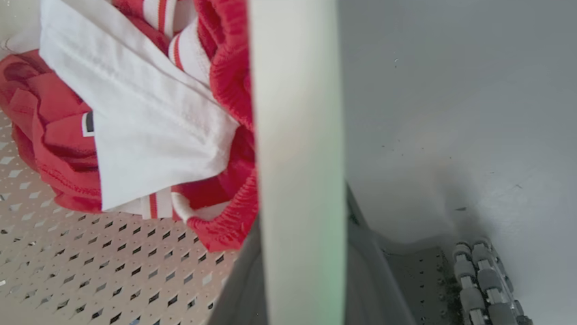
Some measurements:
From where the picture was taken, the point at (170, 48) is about 0.188 metres away.
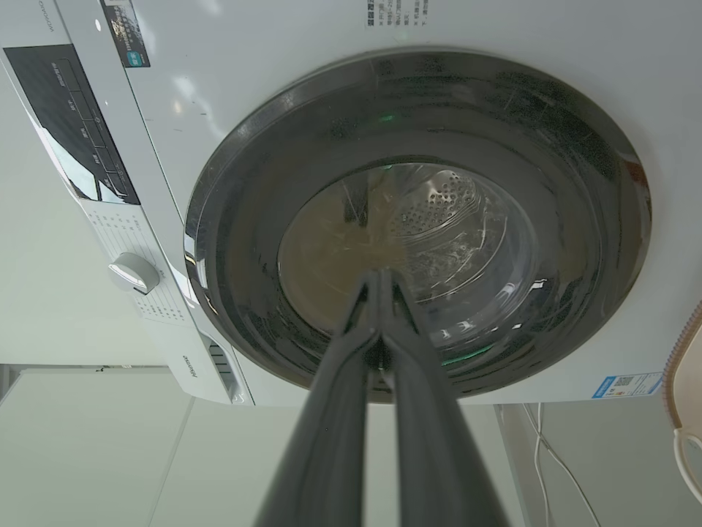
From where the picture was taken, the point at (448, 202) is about 0.427 metres away.
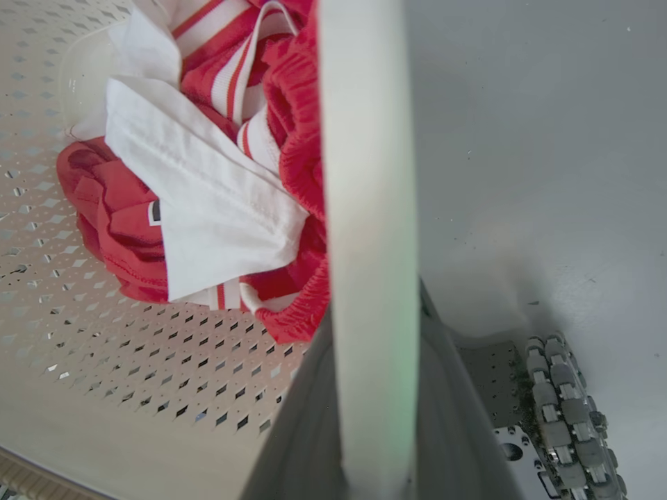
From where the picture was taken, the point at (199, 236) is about 0.205 metres away.
